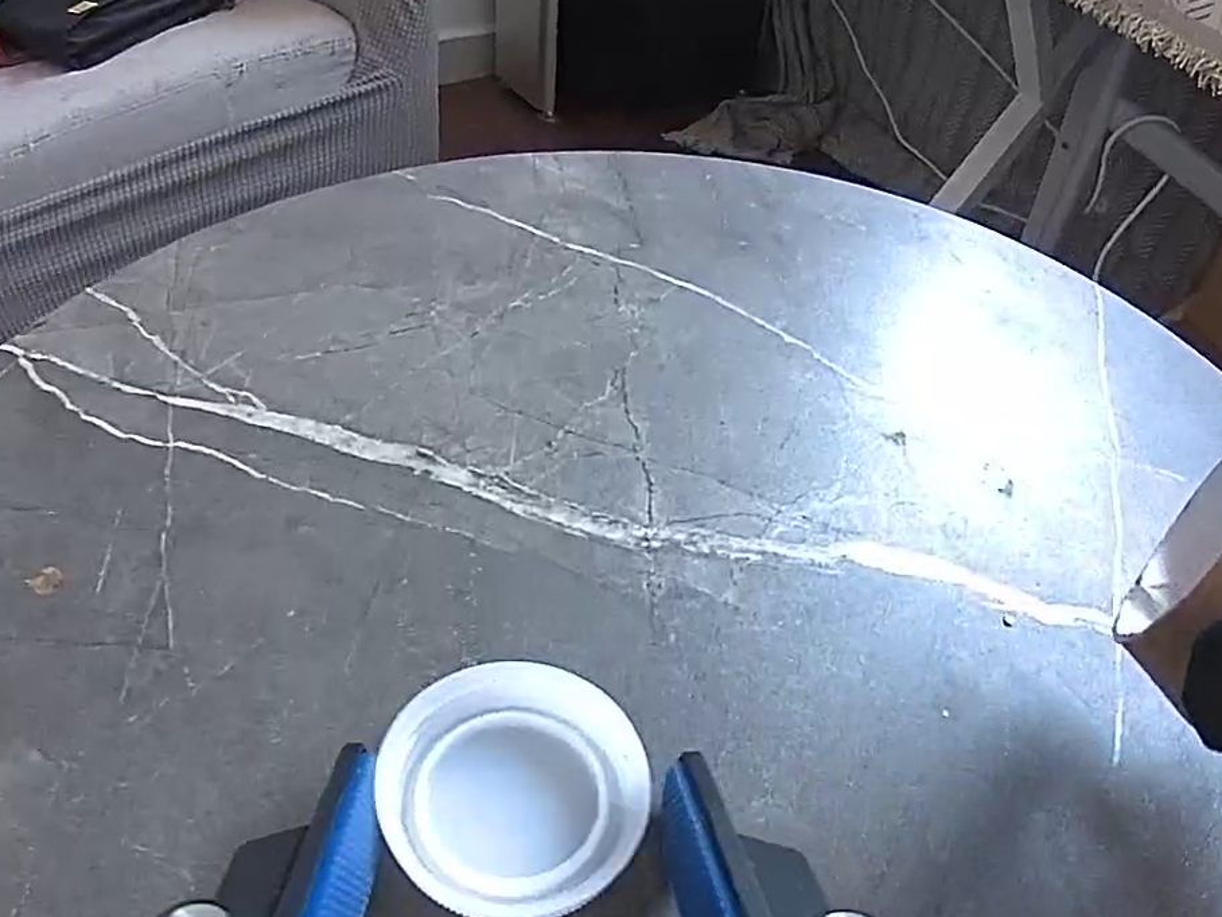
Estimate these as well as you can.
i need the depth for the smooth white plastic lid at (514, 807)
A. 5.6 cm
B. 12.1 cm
B
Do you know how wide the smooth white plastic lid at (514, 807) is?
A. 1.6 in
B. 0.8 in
A
